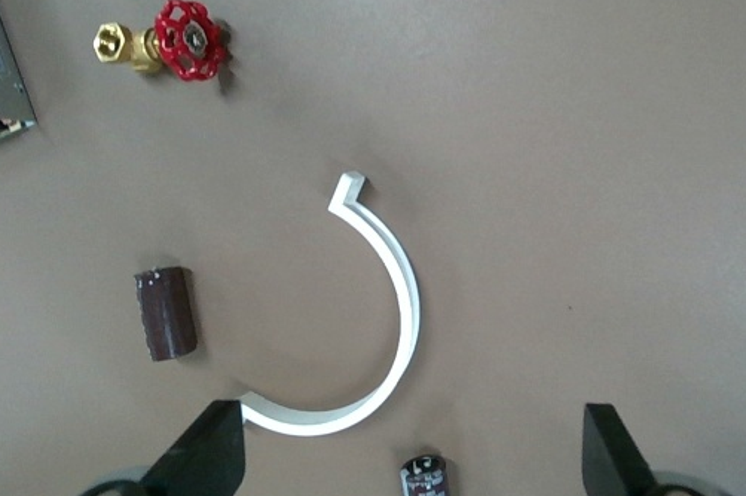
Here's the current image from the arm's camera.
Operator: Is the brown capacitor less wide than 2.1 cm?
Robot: no
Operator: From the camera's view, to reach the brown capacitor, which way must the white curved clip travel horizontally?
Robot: left
